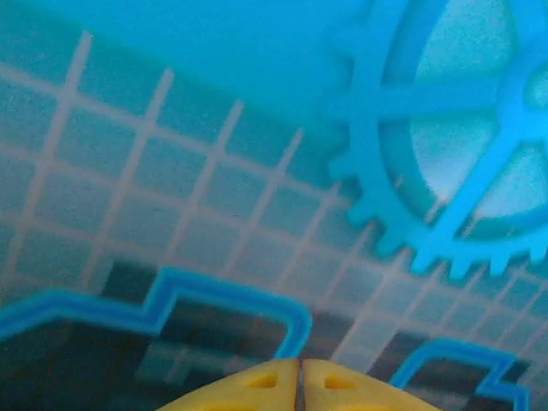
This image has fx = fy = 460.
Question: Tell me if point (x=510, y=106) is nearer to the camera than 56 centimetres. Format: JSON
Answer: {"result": true}

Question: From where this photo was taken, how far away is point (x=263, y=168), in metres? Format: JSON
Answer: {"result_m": 0.26}

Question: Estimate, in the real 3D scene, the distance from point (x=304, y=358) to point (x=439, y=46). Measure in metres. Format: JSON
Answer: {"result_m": 0.23}

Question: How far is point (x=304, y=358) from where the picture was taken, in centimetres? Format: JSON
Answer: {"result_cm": 34}

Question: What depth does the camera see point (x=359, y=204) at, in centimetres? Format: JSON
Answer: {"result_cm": 29}

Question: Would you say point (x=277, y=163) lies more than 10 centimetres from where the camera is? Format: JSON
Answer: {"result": true}

